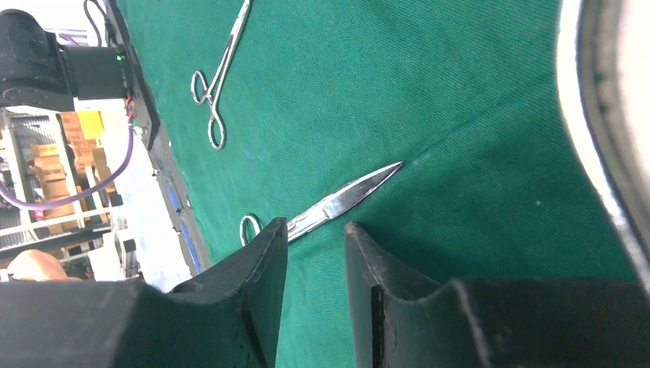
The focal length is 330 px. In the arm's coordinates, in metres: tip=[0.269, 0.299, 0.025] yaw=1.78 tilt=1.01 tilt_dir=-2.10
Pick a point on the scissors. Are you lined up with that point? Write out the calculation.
Scissors: pixel (201, 96)
Spot straight below the gripper: (336, 221)
Gap right in the picture ≈ -0.161 m
Gap up in the picture ≈ 0.058 m
Picture right, in the arm's axes = (cos(yaw), sin(yaw)) = (cos(1.78), sin(1.78)) = (-0.208, 0.978)
Picture up, in the arm's axes = (-sin(yaw), cos(yaw)) = (-0.978, -0.208)
Move = gap right · picture right + gap up · picture up = -0.161 · (-0.208, 0.978) + 0.058 · (-0.978, -0.208) = (-0.023, -0.170) m
New position = tip + move = (0.269, 0.299) + (-0.023, -0.170) = (0.246, 0.129) m
Distance to move = √((-0.023)² + (-0.170)²) = 0.172 m
Lined up (within 0.02 m)? 0.172 ≥ 0.02, so no
